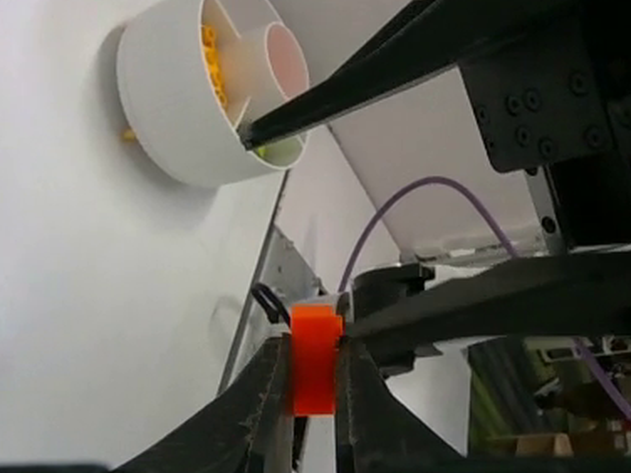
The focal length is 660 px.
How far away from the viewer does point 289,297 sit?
0.650 meters

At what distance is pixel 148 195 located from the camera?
51.2 centimetres

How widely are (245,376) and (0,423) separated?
0.307 meters

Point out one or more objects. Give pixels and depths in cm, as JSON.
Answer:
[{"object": "small red-orange lego", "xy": [316, 359], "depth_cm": 14.4}]

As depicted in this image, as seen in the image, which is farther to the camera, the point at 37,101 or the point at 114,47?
the point at 114,47

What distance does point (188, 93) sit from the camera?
0.454m

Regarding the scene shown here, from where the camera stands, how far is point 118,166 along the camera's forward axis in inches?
19.23

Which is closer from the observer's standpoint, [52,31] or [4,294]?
[4,294]

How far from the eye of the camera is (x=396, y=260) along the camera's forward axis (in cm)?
94.7

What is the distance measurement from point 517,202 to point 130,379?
1.910ft

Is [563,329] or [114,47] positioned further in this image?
[114,47]

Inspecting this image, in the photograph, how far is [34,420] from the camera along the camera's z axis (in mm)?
383

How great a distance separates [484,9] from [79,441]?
362 mm

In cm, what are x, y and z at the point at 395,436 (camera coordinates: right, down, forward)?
(1.1, 2.7, 8.6)

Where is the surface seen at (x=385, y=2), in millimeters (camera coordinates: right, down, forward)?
(72, -241, 686)

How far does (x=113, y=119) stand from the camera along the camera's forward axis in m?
0.495

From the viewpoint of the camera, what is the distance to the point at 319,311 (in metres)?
0.152

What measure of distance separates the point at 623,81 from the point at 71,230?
14.18 inches
